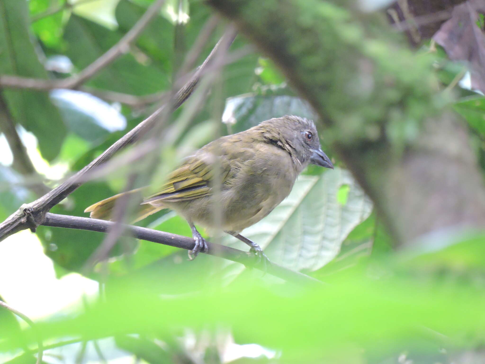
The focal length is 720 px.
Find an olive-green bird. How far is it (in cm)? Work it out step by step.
Position in the image: (239, 180)
Edge pixels: (92, 217), (319, 141)
Span in pixels = sqrt((319 - 92)^2 + (217 - 141)^2) = 239 px
Real span: about 18.0 cm
Distance = focal length * real span / span in pixels = 720 * 18.0 / 239 = 54.2 cm
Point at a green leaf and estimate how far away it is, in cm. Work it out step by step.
Position in the image: (310, 222)
Edge pixels: (227, 244), (361, 190)
Span in pixels = sqrt((361 - 227)^2 + (244 - 190)^2) = 144 px
Real span: about 10.7 cm
Distance = focal length * real span / span in pixels = 720 * 10.7 / 144 = 53.5 cm
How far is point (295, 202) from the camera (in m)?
0.55
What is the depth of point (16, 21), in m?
0.55
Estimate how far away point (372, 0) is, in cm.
39.0
